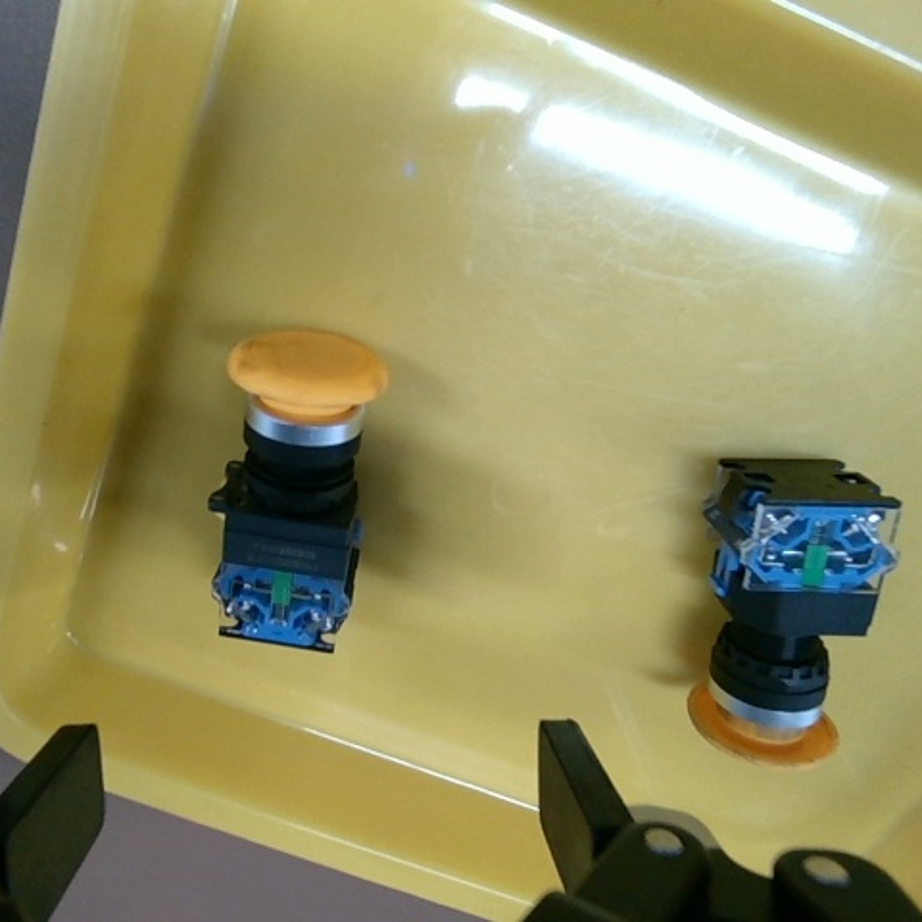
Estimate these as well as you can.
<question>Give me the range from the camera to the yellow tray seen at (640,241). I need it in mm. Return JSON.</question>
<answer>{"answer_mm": 183}</answer>
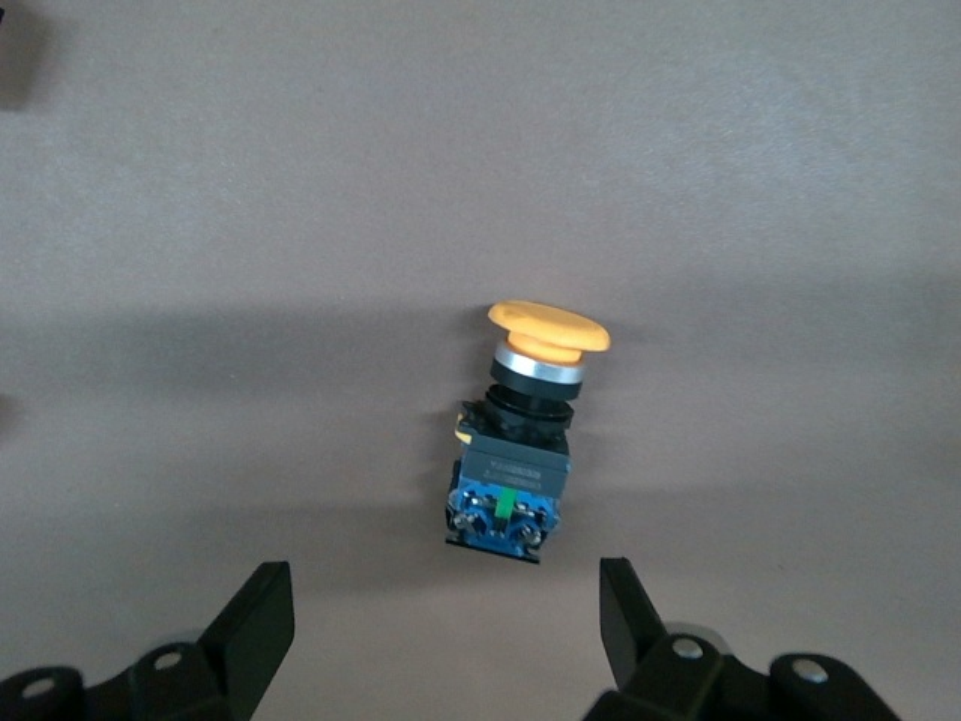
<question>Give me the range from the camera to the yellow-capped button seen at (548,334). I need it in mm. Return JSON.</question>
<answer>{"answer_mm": 172}</answer>
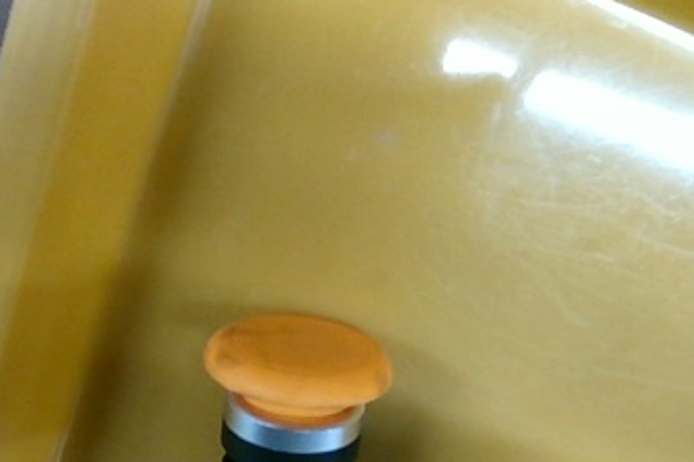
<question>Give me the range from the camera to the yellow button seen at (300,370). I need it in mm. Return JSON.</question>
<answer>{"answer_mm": 158}</answer>
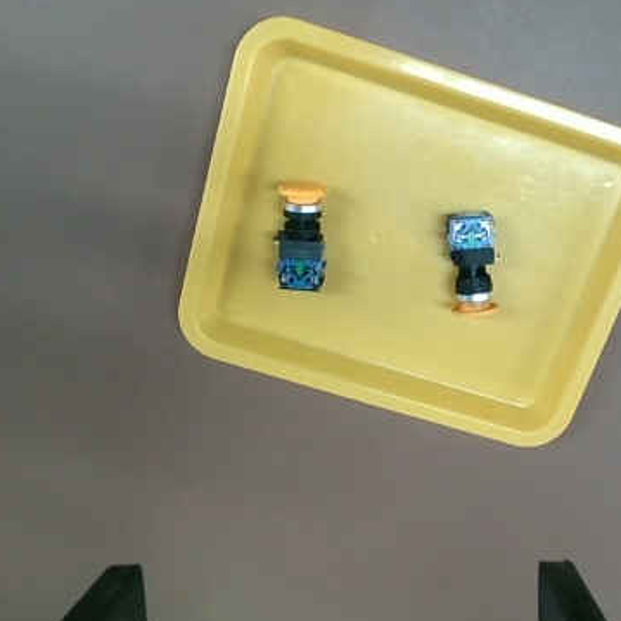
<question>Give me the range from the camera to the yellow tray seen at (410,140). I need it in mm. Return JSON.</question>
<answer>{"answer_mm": 514}</answer>
